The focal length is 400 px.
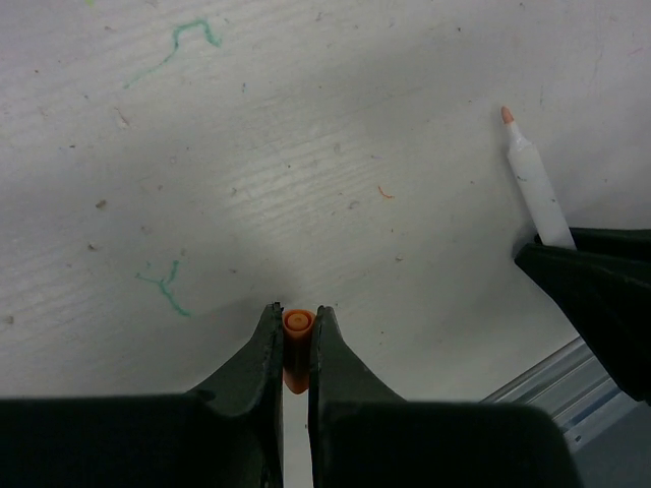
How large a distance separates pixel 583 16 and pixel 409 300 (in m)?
0.16

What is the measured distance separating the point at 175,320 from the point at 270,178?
0.219 feet

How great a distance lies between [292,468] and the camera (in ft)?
0.25

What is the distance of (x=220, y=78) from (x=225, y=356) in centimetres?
10.9

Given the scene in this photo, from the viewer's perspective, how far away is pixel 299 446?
4.8 centimetres

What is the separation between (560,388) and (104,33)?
1.019 feet

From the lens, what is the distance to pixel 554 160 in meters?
0.20

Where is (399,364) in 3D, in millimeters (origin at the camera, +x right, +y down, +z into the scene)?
(35, 61, 205)

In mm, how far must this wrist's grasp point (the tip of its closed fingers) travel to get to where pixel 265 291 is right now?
27

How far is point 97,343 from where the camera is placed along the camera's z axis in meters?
0.15

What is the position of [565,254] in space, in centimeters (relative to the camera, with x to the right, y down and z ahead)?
(10.9, 0.4, 18.5)

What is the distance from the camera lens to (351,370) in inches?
3.40

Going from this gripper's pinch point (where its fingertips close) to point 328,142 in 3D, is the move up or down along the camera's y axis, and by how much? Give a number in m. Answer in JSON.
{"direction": "up", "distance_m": 0.066}

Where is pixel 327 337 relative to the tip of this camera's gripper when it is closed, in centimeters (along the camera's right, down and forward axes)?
(0.7, 0.0, -3.9)

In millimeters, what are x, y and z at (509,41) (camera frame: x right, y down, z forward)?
(79, -92, 175)

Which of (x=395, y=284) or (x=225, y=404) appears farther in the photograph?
(x=395, y=284)

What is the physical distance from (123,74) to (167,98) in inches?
0.56

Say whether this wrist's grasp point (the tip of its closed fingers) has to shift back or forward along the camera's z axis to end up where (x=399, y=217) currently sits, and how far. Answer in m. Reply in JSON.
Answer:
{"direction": "forward", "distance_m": 0.031}

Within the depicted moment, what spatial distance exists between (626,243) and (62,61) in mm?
230

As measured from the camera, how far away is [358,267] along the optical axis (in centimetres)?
17.9

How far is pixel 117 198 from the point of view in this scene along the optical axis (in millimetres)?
135

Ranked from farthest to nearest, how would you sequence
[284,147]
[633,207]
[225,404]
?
[633,207] → [284,147] → [225,404]

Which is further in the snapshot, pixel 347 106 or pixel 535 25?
pixel 535 25

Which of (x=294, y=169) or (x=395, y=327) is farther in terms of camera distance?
(x=395, y=327)

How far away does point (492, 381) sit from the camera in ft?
0.78

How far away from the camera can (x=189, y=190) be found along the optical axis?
0.14 meters

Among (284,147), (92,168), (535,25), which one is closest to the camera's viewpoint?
(92,168)
